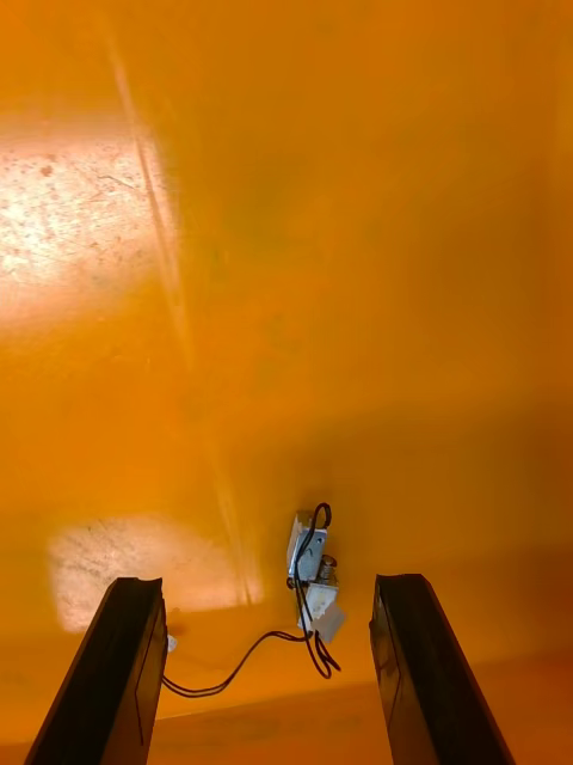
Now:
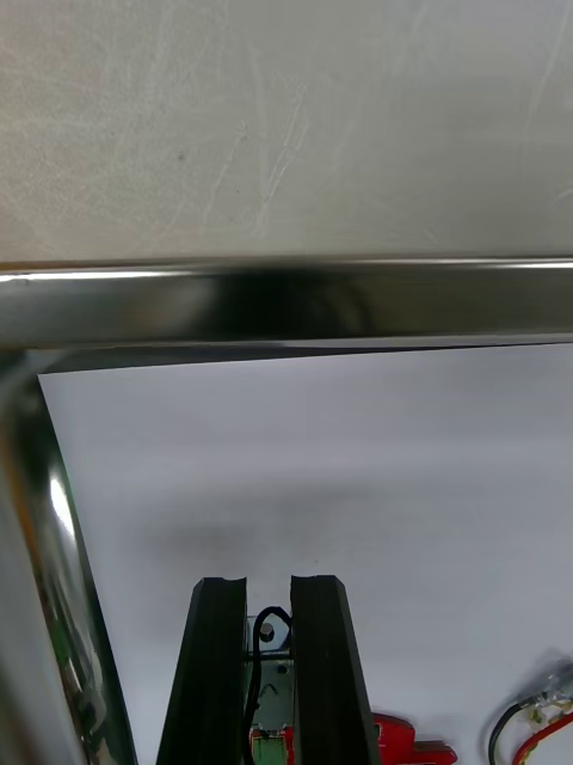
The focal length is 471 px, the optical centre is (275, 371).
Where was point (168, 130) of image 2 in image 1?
out of view
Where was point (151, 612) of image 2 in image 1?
out of view
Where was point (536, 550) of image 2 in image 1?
out of view
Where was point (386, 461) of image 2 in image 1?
out of view
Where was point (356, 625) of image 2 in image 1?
out of view
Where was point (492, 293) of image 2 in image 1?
out of view
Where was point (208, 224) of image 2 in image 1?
out of view
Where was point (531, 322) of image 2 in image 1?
out of view
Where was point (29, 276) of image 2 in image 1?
out of view
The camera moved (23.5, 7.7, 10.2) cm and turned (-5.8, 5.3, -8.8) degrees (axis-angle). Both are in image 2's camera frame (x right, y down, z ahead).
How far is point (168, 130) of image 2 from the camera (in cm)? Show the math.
In image 1: out of view, so can't triangulate
Depth ≈ 8.6 cm
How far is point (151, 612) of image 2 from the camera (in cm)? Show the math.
In image 1: out of view, so can't triangulate
Depth ≈ 12.9 cm
